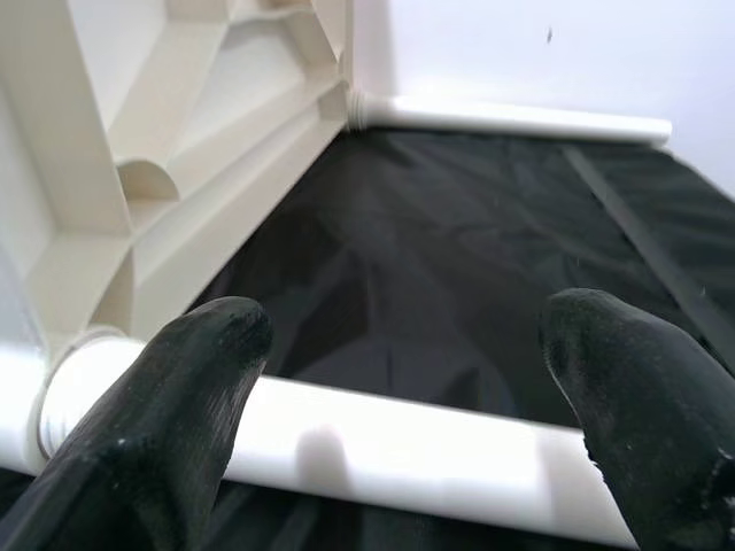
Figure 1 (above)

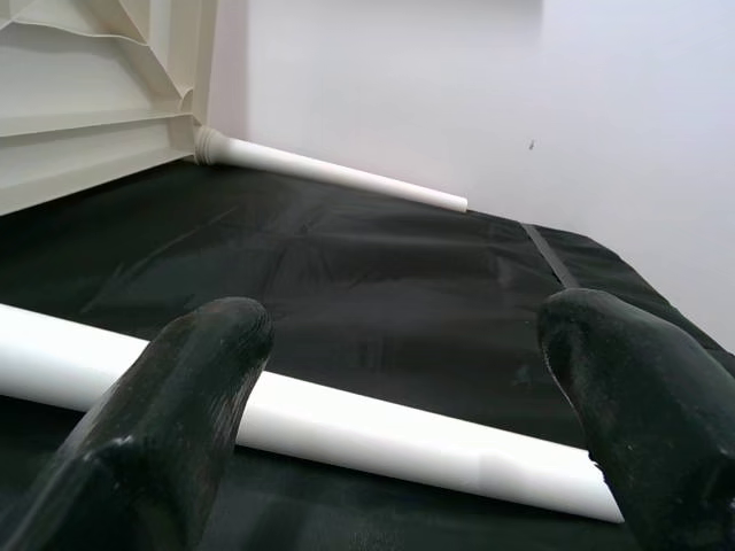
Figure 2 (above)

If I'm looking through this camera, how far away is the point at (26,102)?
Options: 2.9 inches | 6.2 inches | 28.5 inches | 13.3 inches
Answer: 13.3 inches
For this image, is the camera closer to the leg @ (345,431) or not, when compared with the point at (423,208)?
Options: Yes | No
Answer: Yes
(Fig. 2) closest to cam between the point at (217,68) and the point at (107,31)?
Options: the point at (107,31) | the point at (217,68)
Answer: the point at (107,31)
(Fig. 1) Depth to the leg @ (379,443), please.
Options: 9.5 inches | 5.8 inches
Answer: 5.8 inches
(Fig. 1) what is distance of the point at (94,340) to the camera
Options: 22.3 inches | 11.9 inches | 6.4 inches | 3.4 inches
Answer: 6.4 inches
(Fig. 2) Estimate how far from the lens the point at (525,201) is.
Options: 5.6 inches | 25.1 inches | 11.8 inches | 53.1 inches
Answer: 25.1 inches
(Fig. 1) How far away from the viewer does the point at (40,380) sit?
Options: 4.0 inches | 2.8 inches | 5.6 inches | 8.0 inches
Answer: 5.6 inches
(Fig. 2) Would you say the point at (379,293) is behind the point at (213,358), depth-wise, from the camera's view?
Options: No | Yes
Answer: Yes
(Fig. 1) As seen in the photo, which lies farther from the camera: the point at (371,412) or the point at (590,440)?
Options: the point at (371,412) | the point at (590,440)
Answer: the point at (371,412)
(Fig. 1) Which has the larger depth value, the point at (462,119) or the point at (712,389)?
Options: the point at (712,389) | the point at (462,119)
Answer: the point at (462,119)
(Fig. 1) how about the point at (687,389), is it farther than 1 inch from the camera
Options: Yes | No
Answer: Yes
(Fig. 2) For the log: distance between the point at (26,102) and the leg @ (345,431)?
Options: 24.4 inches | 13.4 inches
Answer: 13.4 inches
